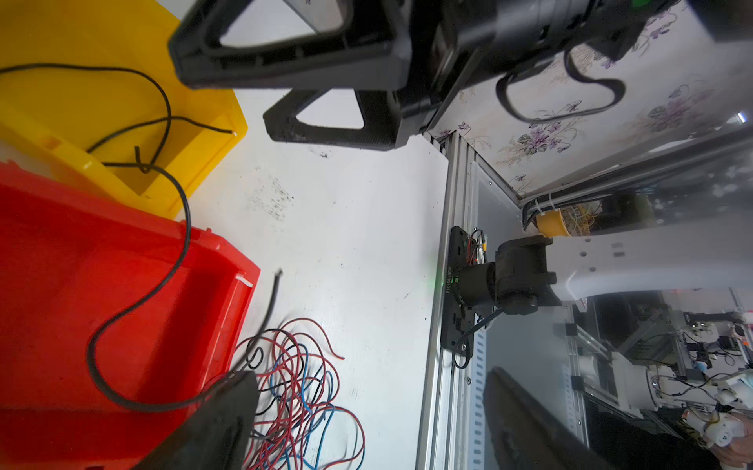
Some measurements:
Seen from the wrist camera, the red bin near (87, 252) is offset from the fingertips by 20.1 cm to the left.
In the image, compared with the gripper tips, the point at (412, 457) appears lower.
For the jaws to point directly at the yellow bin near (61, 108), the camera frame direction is up.
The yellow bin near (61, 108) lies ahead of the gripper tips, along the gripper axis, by 15.3 cm.
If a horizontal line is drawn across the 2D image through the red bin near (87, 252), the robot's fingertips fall below it.
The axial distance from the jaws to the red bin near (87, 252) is 9.8 cm.
